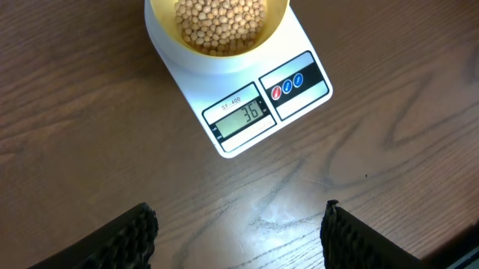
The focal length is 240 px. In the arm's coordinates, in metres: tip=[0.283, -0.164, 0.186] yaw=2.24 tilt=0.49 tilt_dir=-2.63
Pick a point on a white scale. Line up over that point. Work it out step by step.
White scale: at (247, 104)
Spot straight below the gripper: (226, 167)
Offset right in the picture ≈ 0.021 m
Offset up in the picture ≈ 0.071 m
Picture right, in the arm's axes = (cos(yaw), sin(yaw)) = (cos(2.24), sin(2.24)) = (-0.620, 0.784)
Picture up, in the arm's axes = (-sin(yaw), cos(yaw)) = (-0.784, -0.620)
Move = offset right * picture right + offset up * picture up = 0.021 * (-0.620, 0.784) + 0.071 * (-0.784, -0.620) = (-0.069, -0.028) m
New position = tip + move = (0.283, -0.164) + (-0.069, -0.028) = (0.214, -0.192) m
Length of the move = sqrt((-0.069)^2 + (-0.028)^2) = 0.074 m
Already lined up (within 0.02 m)? 0.074 >= 0.02, so no
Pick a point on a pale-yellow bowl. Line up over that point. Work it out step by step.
Pale-yellow bowl: at (271, 16)
Spot straight below the gripper: (226, 167)
Offset right in the picture ≈ 0.039 m
Offset up in the picture ≈ 0.153 m
Picture right, in the arm's axes = (cos(yaw), sin(yaw)) = (cos(2.24), sin(2.24)) = (-0.620, 0.784)
Picture up, in the arm's axes = (-sin(yaw), cos(yaw)) = (-0.784, -0.620)
Move = offset right * picture right + offset up * picture up = 0.039 * (-0.620, 0.784) + 0.153 * (-0.784, -0.620) = (-0.144, -0.064) m
New position = tip + move = (0.283, -0.164) + (-0.144, -0.064) = (0.139, -0.228) m
Length of the move = sqrt((-0.144)^2 + (-0.064)^2) = 0.158 m
Already lined up (within 0.02 m)? 0.158 >= 0.02, so no
